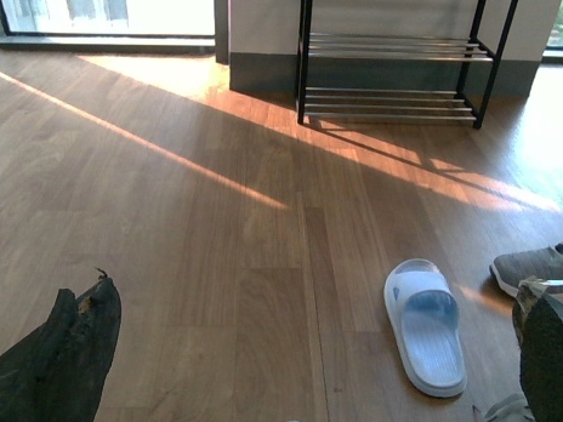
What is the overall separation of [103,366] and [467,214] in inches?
38.36

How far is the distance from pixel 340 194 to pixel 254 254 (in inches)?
10.17

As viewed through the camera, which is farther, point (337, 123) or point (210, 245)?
point (337, 123)

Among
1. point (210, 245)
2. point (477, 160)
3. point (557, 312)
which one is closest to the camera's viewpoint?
point (557, 312)

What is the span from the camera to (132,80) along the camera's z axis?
1.481 m

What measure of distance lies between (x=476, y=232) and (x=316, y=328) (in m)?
0.398

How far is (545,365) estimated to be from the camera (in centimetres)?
8.9

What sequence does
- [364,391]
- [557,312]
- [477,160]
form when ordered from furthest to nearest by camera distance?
[477,160], [364,391], [557,312]

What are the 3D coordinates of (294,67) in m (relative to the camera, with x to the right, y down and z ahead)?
(0.037, -0.422, 1.411)

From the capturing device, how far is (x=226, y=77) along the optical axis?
5.047 ft

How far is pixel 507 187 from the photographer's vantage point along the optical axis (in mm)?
1068

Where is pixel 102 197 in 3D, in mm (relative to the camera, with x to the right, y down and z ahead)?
(-362, -28, 969)

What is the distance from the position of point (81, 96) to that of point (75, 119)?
0.152 m

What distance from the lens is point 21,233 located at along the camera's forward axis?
86.8cm

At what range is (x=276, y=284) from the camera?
794 millimetres

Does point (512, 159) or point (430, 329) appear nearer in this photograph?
point (430, 329)

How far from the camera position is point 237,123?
1.269 m

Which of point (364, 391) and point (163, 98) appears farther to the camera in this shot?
point (163, 98)

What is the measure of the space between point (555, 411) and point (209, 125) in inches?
47.84

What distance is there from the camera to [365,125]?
4.203 feet

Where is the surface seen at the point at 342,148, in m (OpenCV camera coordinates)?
(0.148, -0.152, 1.177)

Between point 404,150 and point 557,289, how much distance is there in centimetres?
49.2

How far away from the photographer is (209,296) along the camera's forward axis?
76.6 cm
